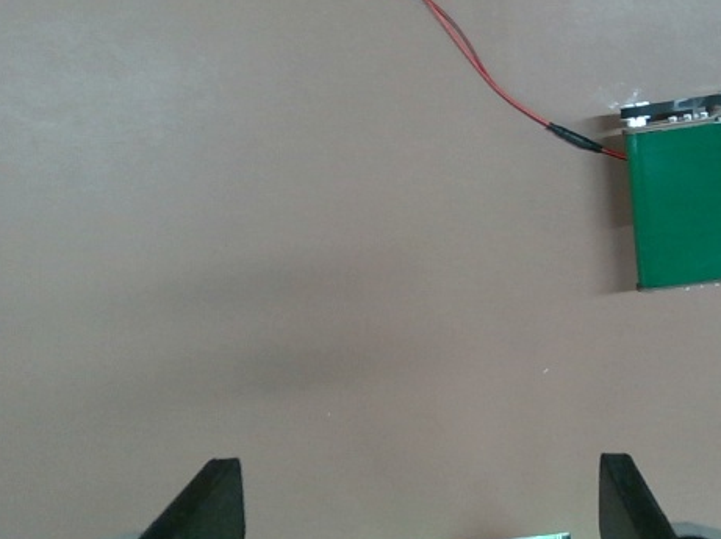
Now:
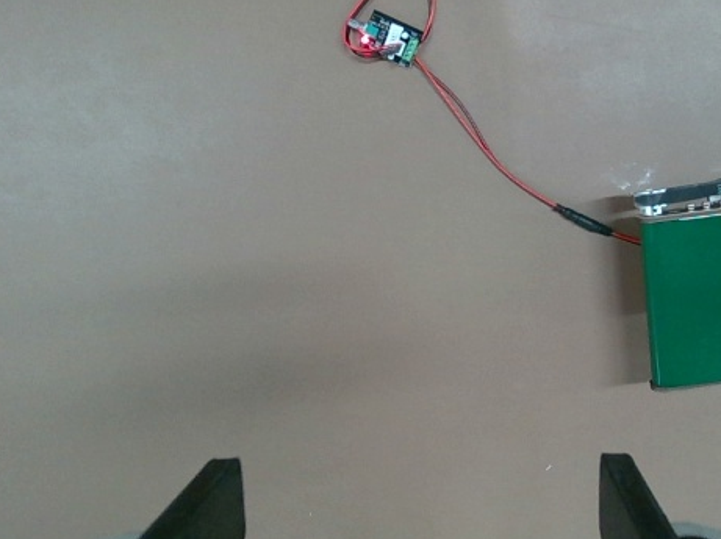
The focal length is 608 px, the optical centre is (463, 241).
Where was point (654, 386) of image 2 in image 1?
[640, 288]
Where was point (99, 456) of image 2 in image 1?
[138, 363]
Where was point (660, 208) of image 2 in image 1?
[644, 119]
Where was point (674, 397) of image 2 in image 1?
[660, 300]
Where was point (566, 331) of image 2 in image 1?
[561, 243]
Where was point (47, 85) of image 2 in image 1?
[79, 19]
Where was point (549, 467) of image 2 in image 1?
[546, 370]
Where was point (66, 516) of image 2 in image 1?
[112, 416]
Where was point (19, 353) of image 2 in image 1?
[64, 270]
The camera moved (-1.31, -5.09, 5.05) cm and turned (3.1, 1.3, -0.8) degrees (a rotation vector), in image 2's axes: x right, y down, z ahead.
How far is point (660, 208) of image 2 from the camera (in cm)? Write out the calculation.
Match in image 1: (644, 119)
Lens distortion: small
Corrected for the turn = (644, 119) rotated by (-3.1, -1.3, 0.8) degrees = (629, 156)
Parallax in y = 156 − 208 = -52 px
Pixels from centre = 156 − 241 = -85 px
Depth = (focal length × move down − pixels from centre × move ahead) ÷ parallax = (608 × (-5.09) − (-85) × 5.05) ÷ (-52) = (-3094.72 − (-429.25)) ÷ (-52) = -2665.47 ÷ (-52) = 51.3 cm
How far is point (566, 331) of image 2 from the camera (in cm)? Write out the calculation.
Match in image 1: (561, 243)
Lens distortion: small
Corrected for the turn = (561, 243) rotated by (-3.1, -1.3, 0.8) degrees = (547, 277)
Parallax in y = 277 − 331 = -54 px
Pixels from centre = 277 − 241 = 36 px
Depth = (focal length × move down − pixels from centre × move ahead) ÷ parallax = (608 × (-5.09) − 36 × 5.05) ÷ (-54) = (-3094.72 − 181.8) ÷ (-54) = -3276.52 ÷ (-54) = 60.7 cm
